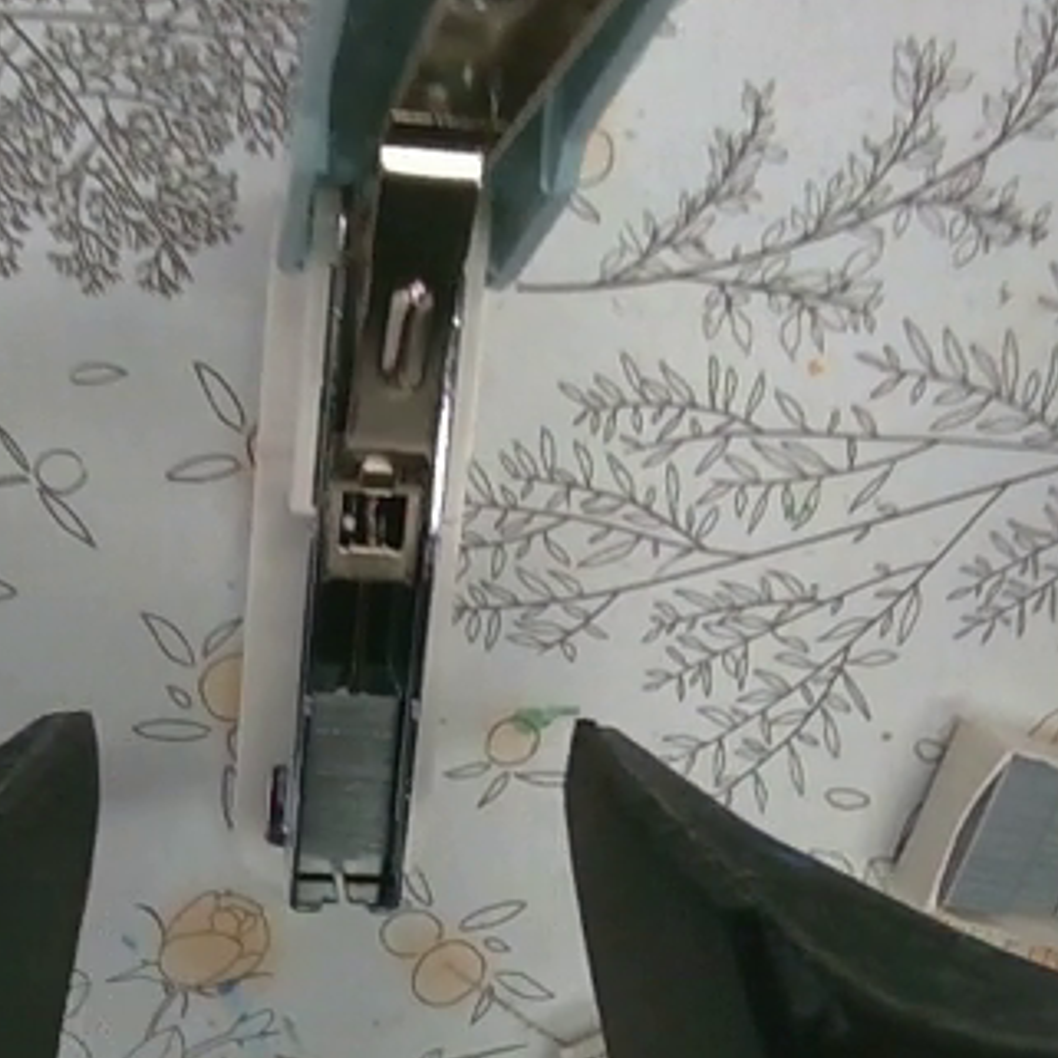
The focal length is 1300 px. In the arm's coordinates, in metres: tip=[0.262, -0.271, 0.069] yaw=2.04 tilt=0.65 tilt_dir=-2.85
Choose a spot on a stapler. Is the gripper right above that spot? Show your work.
Stapler: at (380, 502)
Going straight down, the gripper lands at: (312, 694)
Offset right in the picture ~ 0.008 m
Offset up in the picture ~ 0.025 m
Picture right, in the arm's axes = (cos(yaw), sin(yaw)) = (cos(2.04), sin(2.04)) = (-0.452, 0.892)
Picture up, in the arm's axes = (-sin(yaw), cos(yaw)) = (-0.892, -0.452)
Move = offset right * picture right + offset up * picture up = 0.008 * (-0.452, 0.892) + 0.025 * (-0.892, -0.452) = (-0.026, -0.004) m
Target = tip + move = (0.262, -0.271) + (-0.026, -0.004) = (0.236, -0.275) m
Length of the move = sqrt((-0.026)**2 + (-0.004)**2) = 0.026 m
Lined up (within 0.02 m)? 0.026 >= 0.02, so no
